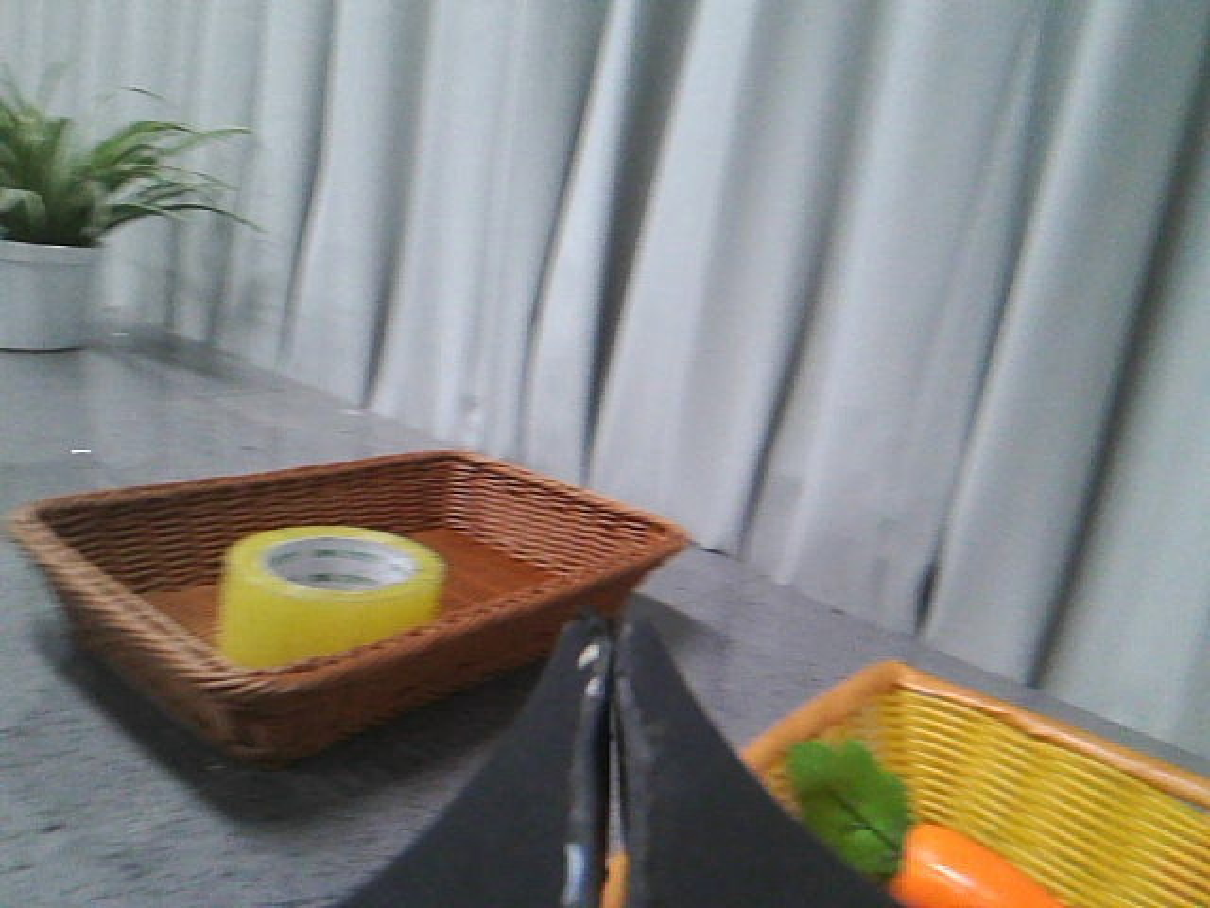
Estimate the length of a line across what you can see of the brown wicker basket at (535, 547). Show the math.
Actual span ≈ 30.5 cm
Edges: (81, 640), (649, 571)
Span in pixels = √((649 - 81)² + (640 - 571)²) = 572 px
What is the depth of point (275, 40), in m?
1.123
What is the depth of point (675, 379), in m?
0.798
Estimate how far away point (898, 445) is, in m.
0.667
